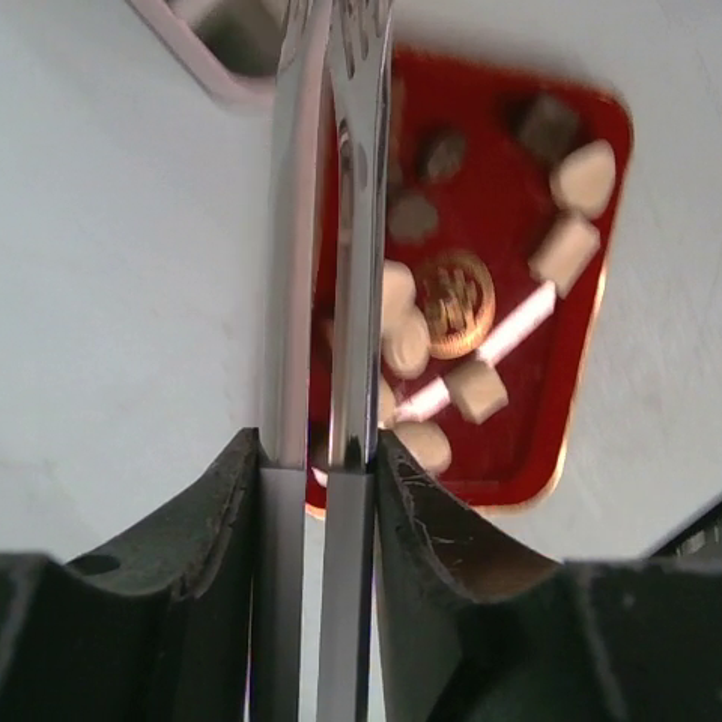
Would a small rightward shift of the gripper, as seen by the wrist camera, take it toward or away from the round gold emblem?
Toward.
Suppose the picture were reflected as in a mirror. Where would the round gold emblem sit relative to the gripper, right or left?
Left.
